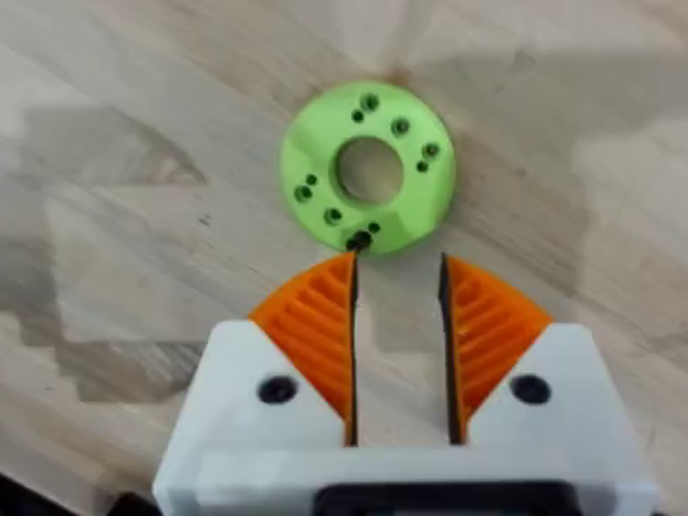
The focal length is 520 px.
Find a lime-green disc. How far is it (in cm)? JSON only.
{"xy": [364, 109], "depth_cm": 25.0}
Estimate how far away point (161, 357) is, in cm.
31.7
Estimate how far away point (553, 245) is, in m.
0.277
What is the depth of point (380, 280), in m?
0.291
